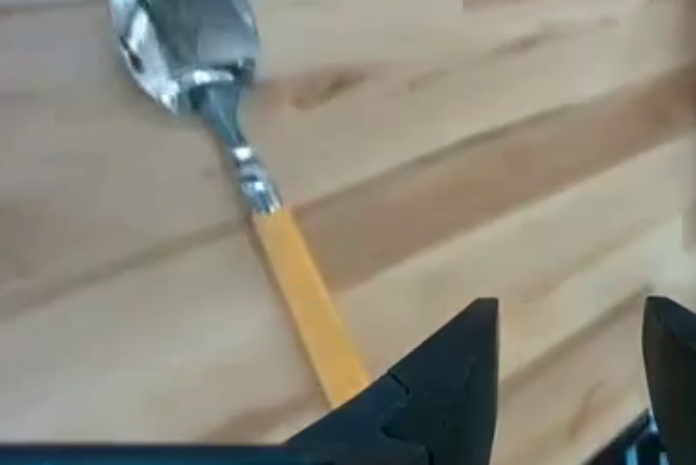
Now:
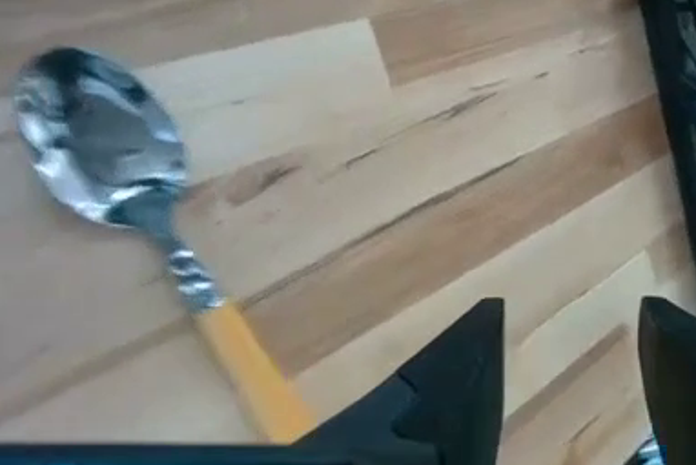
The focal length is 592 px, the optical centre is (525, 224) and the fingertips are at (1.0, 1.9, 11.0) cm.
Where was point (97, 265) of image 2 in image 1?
[162, 150]
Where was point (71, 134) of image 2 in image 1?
[159, 1]
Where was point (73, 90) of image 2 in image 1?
out of view
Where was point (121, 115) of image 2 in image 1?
out of view
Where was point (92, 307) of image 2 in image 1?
[154, 192]
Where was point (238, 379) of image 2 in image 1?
[285, 288]
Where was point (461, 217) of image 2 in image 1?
[512, 156]
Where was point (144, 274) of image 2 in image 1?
[207, 165]
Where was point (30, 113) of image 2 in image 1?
out of view
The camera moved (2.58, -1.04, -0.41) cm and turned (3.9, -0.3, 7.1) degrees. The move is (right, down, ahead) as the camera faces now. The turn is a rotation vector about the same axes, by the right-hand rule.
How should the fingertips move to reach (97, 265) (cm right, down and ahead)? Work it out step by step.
Same point in image 1: (162, 150)
Lens distortion: small
Corrected for the turn = (162, 150) rotated by (-3.9, 0.3, -7.1) degrees = (164, 236)
Parallax in x = 164 − 97 = 67 px
Pixels from centre = 164 − 525 = -361 px
Depth = (focal length × move right − pixels from centre × move ahead) / parallax = (592 × 2.58 − (-361) × (-0.41)) / 67 = (1527.36 − 148.01) / 67 = 1379.35 / 67 = 20.6 cm
Right of the camera ≈ -15.1 cm
Down from the camera ≈ 1.4 cm
From the fingertips = (right, down, depth) − fingertips = (-15.1, 1.4, 20.6) − (1.0, 1.9, 11.0) = (-16.1, -0.5, 9.6) cm
Would the fingertips close on that exact spot? no
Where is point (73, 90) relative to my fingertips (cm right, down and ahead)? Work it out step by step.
Same point in image 1: out of view, so can't triangulate
Estimated depth ≈ 18.6 cm
Right of the camera ≈ -14.4 cm
Down from the camera ≈ -4.3 cm
From the fingertips = (right, down, depth) − fingertips = (-14.4, -4.3, 18.6) − (1.0, 1.9, 11.0) = (-15.4, -6.2, 7.6) cm
Would the fingertips close on that exact spot? no
